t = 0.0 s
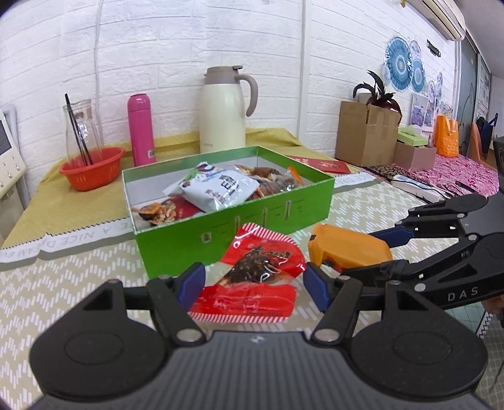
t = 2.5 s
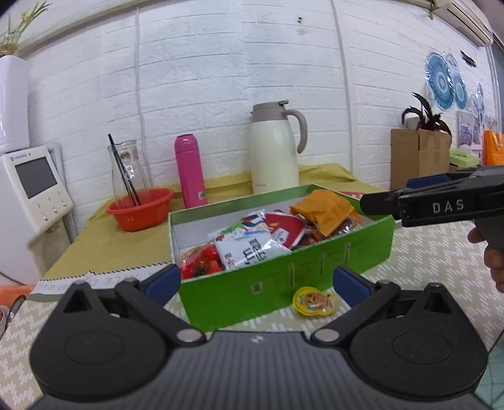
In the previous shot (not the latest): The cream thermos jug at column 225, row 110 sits 568mm from the camera.
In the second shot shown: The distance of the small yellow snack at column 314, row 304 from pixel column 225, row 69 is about 644mm.
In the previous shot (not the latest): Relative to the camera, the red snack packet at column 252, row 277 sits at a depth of 137mm.
